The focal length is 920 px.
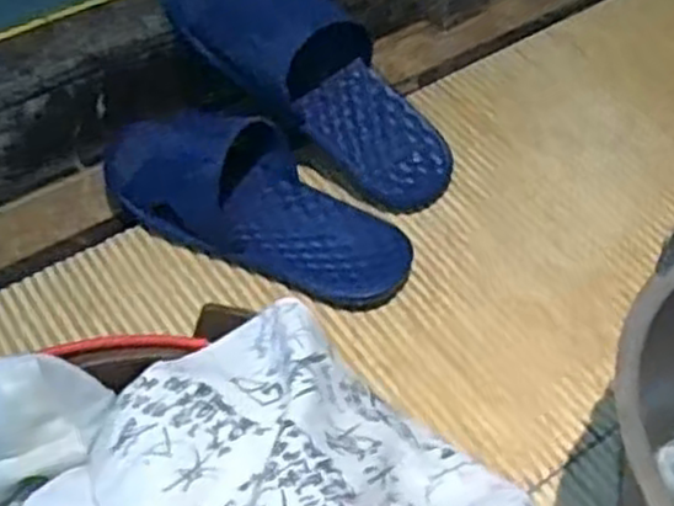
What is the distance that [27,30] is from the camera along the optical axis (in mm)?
723

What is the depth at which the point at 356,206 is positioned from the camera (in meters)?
0.748

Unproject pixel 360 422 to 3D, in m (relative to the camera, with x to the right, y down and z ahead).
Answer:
(0.010, 0.071, 0.388)

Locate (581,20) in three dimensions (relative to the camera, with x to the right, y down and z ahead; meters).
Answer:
(0.241, -0.229, 0.897)

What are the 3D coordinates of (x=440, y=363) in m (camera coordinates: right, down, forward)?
(0.075, 0.079, 0.663)

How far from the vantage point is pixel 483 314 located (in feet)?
2.256

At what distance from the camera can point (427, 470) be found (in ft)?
1.273

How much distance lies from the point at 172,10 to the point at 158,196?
0.152m

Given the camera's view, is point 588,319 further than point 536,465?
Yes

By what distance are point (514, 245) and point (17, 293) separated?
0.385 m

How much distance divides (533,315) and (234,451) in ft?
1.249

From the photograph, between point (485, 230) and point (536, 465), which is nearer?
point (536, 465)

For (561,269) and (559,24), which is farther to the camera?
(559,24)

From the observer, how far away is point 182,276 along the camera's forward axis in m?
0.708

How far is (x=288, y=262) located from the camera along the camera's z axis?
69.3cm

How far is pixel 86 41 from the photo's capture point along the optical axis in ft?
2.353

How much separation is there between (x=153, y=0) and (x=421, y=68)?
27.3cm

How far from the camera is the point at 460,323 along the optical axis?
2.241 feet

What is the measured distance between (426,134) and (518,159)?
0.088 meters

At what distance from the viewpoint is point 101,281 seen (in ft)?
2.342

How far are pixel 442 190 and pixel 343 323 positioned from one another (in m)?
0.152

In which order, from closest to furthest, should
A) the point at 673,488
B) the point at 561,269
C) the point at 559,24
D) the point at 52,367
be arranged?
1. the point at 52,367
2. the point at 673,488
3. the point at 561,269
4. the point at 559,24

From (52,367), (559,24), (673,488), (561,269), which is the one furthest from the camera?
(559,24)
